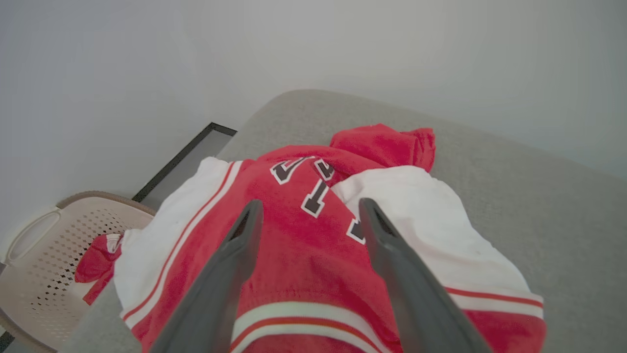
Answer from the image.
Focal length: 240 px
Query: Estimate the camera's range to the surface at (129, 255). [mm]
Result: 221
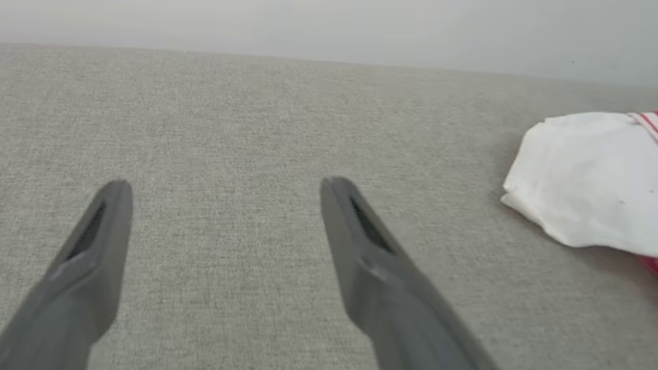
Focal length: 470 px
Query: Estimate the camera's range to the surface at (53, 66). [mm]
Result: 310
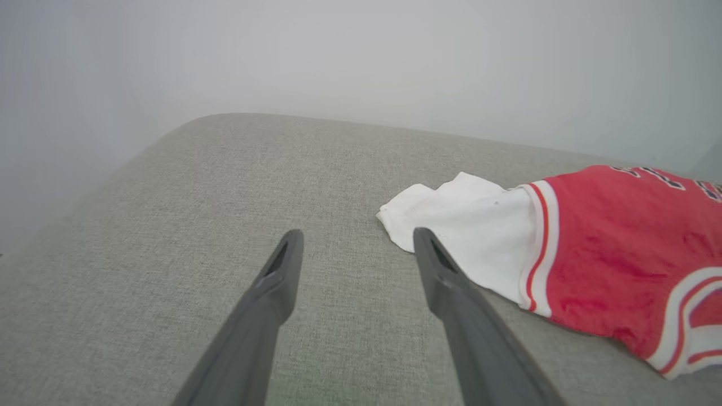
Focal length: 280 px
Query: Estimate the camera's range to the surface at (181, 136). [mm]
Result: 371
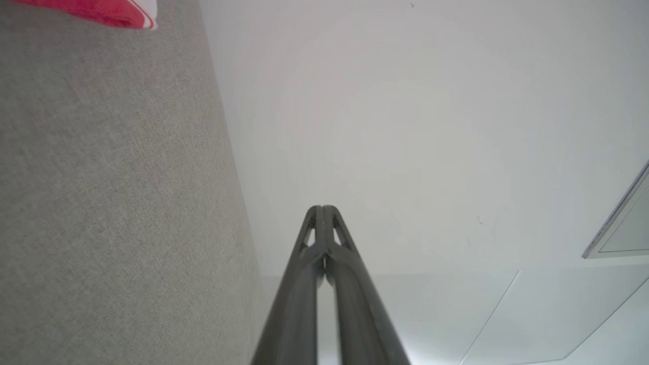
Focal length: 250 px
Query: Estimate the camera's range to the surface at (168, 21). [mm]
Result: 234
